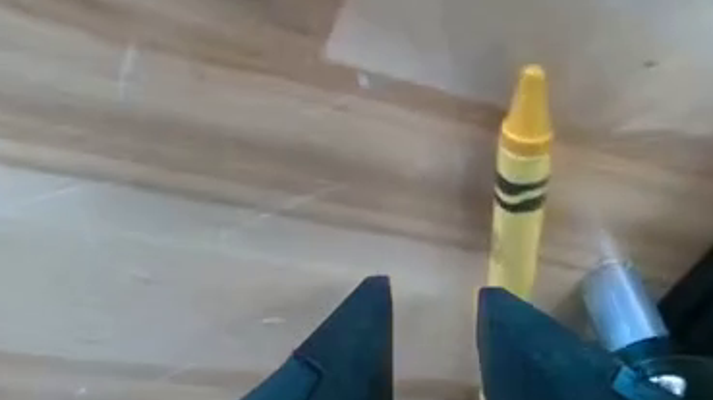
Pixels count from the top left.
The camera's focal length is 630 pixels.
Say the depth of the yellow crayon at (520, 171). Answer in a sentence. Answer: The yellow crayon at (520, 171) sits about 10.5 cm away.
Depth comparison between the metal bolt at (617, 312) and the point at (182, 140): which is farther? Answer in a sentence. Answer: The metal bolt at (617, 312) sits farther back.
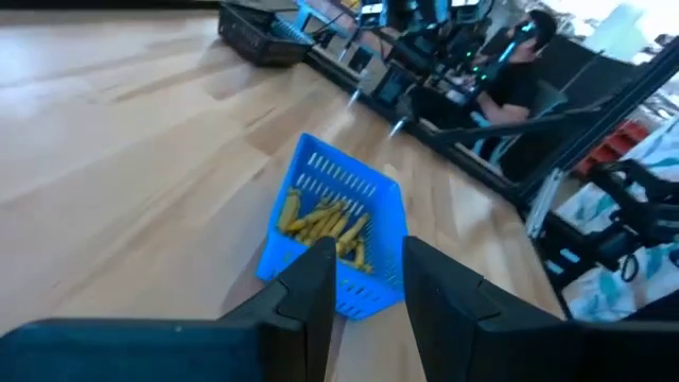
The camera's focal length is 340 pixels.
Say the depth of the point at (190, 190). Answer in a sentence. Answer: The point at (190, 190) sits about 28.1 cm away.
Depth comparison between the point at (384, 134) and the yellow stick crayons at (324, 222): which is farther? Answer in a sentence. Answer: The point at (384, 134) sits farther back.
